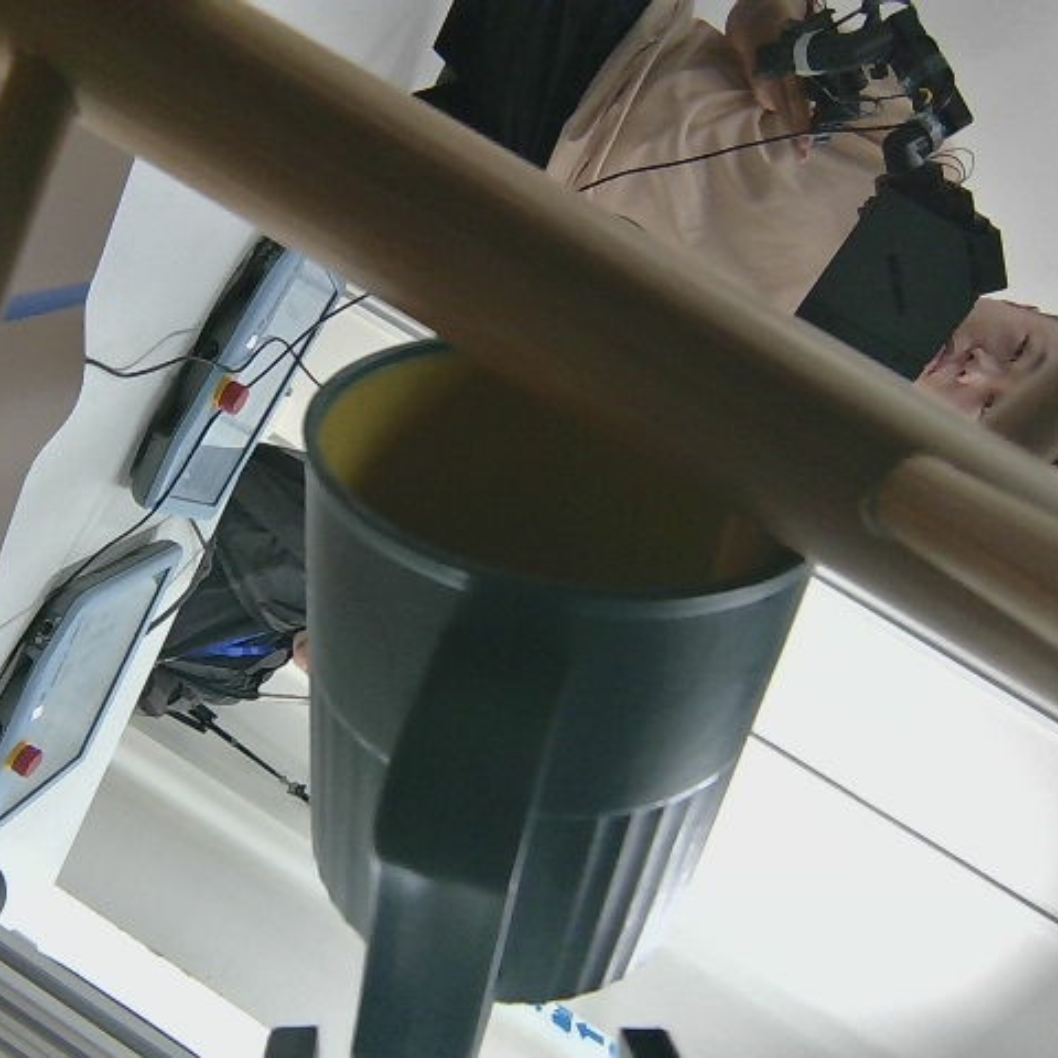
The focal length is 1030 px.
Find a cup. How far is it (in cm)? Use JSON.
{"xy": [547, 622], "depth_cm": 13.2}
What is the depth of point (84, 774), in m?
1.397
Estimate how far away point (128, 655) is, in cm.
112.5
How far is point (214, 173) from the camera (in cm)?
13.8
